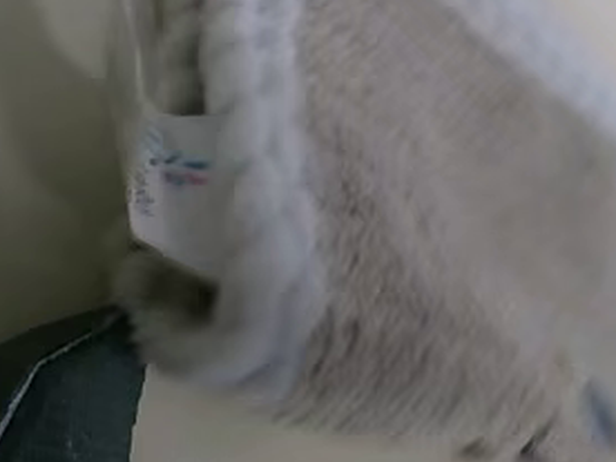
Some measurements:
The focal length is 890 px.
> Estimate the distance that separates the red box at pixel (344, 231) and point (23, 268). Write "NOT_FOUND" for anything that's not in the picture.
NOT_FOUND
> Estimate the camera's range to point (128, 324).
roughly 8.9 cm
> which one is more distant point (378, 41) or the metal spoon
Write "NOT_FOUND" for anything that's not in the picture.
NOT_FOUND
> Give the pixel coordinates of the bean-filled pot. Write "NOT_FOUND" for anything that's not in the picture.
NOT_FOUND
> I want to know how far point (47, 16) is from the camera.
roughly 9.9 cm
